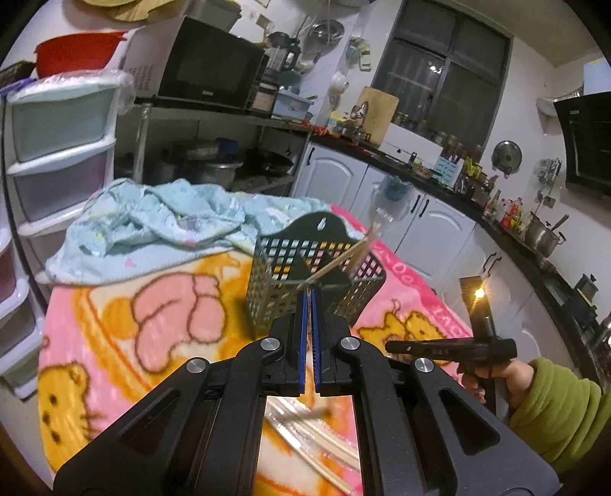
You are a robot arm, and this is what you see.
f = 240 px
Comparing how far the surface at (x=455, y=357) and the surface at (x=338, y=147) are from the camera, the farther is the surface at (x=338, y=147).
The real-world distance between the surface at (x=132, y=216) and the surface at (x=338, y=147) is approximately 1.335 m.
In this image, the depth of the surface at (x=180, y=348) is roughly 0.237 m.
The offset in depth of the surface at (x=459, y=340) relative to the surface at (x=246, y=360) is 0.144 m.
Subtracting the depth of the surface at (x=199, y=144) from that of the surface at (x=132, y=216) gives -0.531 m.
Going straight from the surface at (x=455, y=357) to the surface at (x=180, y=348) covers 0.319 m.
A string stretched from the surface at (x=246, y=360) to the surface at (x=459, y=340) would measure 0.256 m.
